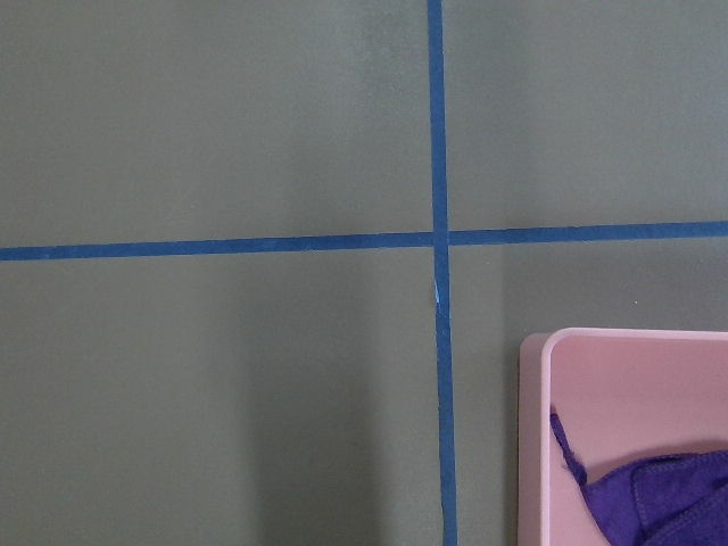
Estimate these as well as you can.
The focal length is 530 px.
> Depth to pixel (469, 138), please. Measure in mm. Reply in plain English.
The camera depth at pixel (469, 138) is 366 mm.
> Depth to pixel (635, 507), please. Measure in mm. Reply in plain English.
The camera depth at pixel (635, 507) is 334 mm.
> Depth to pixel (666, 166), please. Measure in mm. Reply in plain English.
The camera depth at pixel (666, 166) is 352 mm.
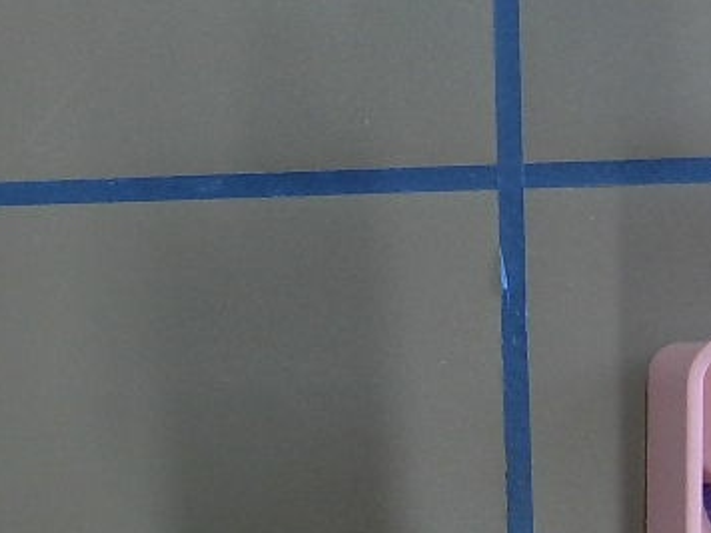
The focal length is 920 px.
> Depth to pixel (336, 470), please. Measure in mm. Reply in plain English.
The camera depth at pixel (336, 470) is 369 mm.
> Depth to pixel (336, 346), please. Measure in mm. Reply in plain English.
The camera depth at pixel (336, 346) is 370 mm.
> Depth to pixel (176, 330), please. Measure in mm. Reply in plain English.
The camera depth at pixel (176, 330) is 377 mm.
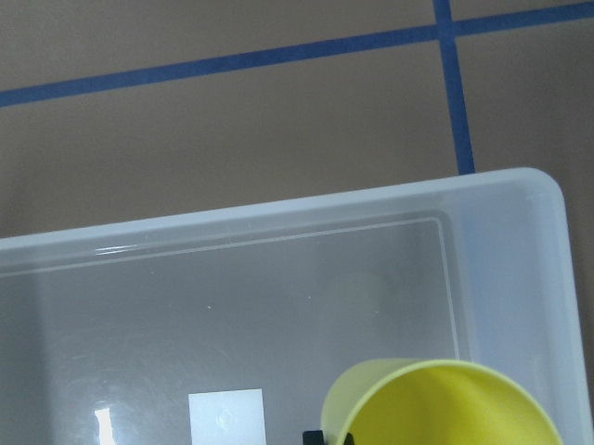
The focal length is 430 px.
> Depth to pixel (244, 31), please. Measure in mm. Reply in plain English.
The camera depth at pixel (244, 31) is 266 mm.
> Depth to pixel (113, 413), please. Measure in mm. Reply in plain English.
The camera depth at pixel (113, 413) is 265 mm.
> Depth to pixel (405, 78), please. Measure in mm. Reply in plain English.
The camera depth at pixel (405, 78) is 263 mm.
